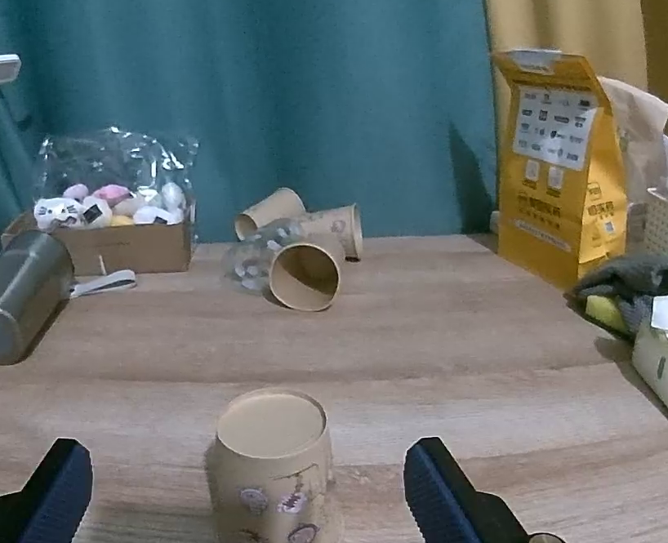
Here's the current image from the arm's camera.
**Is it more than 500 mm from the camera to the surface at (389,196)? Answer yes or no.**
Yes

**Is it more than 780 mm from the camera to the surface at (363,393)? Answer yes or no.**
No

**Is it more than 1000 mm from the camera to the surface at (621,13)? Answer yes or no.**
No

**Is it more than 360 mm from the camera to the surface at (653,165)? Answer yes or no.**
Yes

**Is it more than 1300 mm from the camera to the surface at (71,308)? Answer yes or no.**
No

